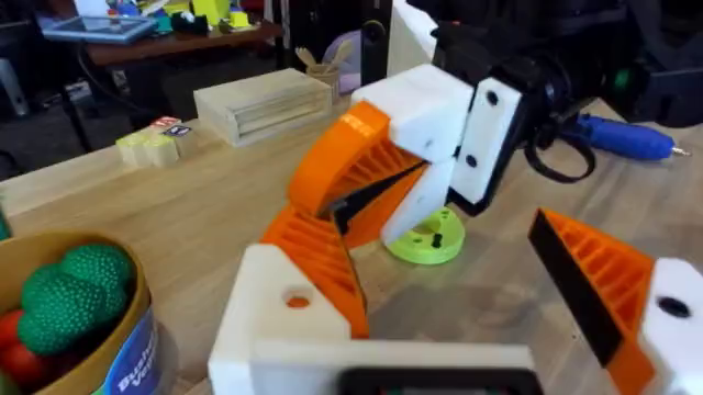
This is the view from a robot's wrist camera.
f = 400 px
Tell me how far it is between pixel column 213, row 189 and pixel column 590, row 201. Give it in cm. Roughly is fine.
48 cm
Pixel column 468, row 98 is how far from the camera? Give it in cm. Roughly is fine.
20 cm
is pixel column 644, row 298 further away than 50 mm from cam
yes
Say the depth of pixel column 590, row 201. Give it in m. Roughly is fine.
0.51 m
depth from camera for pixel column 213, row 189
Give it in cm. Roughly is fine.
51 cm
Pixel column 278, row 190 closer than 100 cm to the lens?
yes
